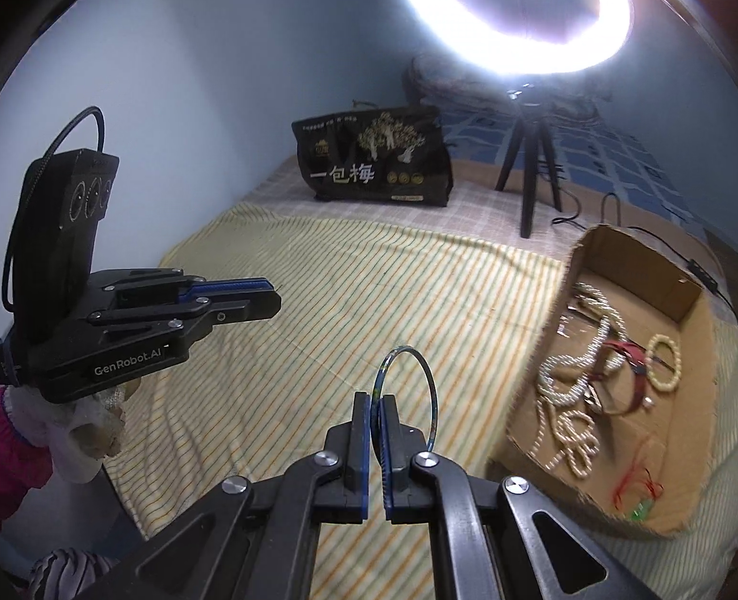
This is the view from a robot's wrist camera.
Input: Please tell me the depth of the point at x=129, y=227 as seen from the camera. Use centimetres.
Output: roughly 38.5 centimetres
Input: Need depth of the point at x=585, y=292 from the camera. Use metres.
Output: roughly 0.243 metres
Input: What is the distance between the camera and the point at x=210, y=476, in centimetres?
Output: roughly 20.1 centimetres
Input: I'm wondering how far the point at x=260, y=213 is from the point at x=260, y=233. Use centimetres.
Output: roughly 7.7 centimetres
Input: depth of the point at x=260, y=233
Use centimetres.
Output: roughly 43.8 centimetres
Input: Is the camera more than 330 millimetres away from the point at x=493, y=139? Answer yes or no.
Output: yes
